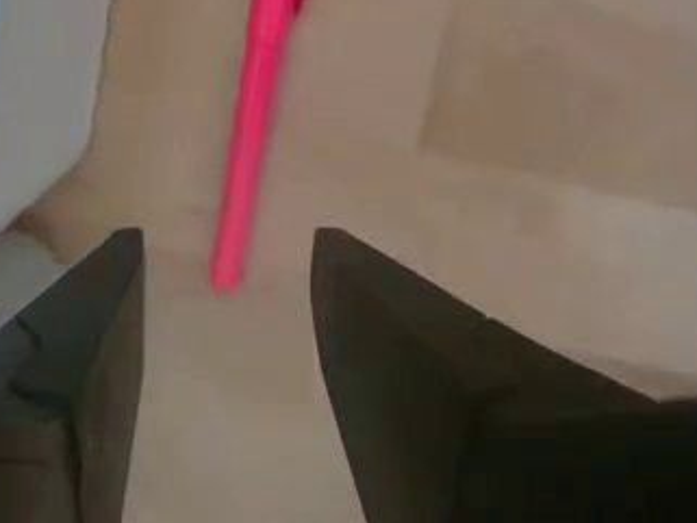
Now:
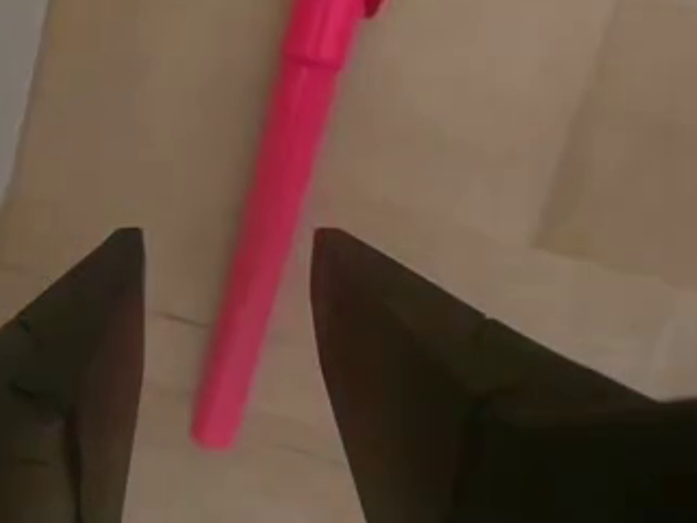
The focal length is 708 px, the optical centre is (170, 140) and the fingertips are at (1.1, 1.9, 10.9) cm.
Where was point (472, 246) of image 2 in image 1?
[379, 151]
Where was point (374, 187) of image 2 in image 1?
[314, 118]
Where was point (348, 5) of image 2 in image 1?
[282, 11]
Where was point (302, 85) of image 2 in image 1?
[261, 58]
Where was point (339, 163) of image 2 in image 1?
[291, 105]
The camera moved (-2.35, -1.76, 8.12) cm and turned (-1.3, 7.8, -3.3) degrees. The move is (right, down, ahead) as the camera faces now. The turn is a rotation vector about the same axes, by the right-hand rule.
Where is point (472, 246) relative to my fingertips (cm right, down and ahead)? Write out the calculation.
Match in image 1: (379, 151)
Lens distortion: small
With the camera's turn undone = (379, 151) rotated by (1.3, -7.8, 3.3) degrees = (277, 144)
Parallax in x = 277 - 472 = -195 px
Pixels from centre = 277 - 170 = 107 px
Depth = (focal length · move right - pixels from centre · move ahead) / parallax = (708 · (-2.35) - 107 · 8.12) / (-195) = (-1663.8 - 868.84) / (-195) = -2532.64 / (-195) = 13.0 cm
Right of the camera = (x - centre x) · depth / focal length = (472 - 170) · 13.0 / 708 = 5.5 cm
Down from the camera = (y - centre y) · depth / focal length = (246 - 140) · 13.0 / 708 = 1.9 cm
Offset = (right, down, depth) - fingertips = (5.5, 1.9, 13.0) - (1.1, 1.9, 10.9) = (4.4, 0.0, 2.1) cm
Would the fingertips close on that exact spot? no
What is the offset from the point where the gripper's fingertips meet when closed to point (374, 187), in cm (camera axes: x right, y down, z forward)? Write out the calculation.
Match in image 1: (314, 118)
Lens distortion: small
With the camera's turn undone = (314, 118) rotated by (1.3, -7.8, 3.3) degrees = (217, 108)
Parallax in x = 217 - 374 = -157 px
Pixels from centre = 217 - 170 = 47 px
Depth = (focal length · move right - pixels from centre · move ahead) / parallax = (708 · (-2.35) - 47 · 8.12) / (-157) = (-1663.8 - 381.64) / (-157) = -2045.44 / (-157) = 13.0 cm
Right of the camera = (x - centre x) · depth / focal length = (374 - 170) · 13.0 / 708 = 3.7 cm
Down from the camera = (y - centre y) · depth / focal length = (187 - 140) · 13.0 / 708 = 0.9 cm
Offset = (right, down, depth) - fingertips = (3.7, 0.9, 13.0) - (1.1, 1.9, 10.9) = (2.6, -1.0, 2.1) cm
Would the fingertips close on that exact spot? no
